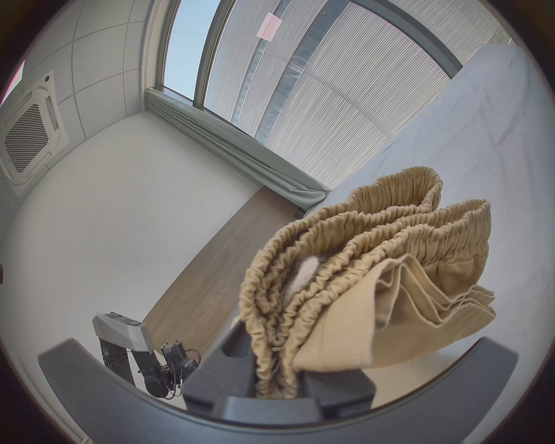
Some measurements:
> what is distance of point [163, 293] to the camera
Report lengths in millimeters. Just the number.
702
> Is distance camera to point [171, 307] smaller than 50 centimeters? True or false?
false
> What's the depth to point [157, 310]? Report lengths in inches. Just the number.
25
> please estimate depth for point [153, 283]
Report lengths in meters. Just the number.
0.70
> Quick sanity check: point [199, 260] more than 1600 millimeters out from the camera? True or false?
false
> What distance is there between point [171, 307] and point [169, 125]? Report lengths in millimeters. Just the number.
1826
